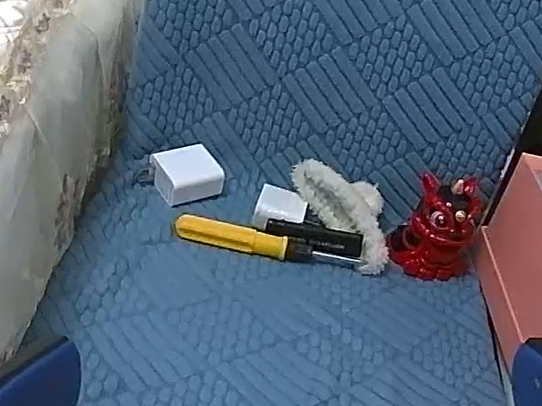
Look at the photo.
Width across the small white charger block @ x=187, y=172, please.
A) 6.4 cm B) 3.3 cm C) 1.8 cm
A) 6.4 cm
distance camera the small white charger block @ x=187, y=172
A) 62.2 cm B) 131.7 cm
A) 62.2 cm
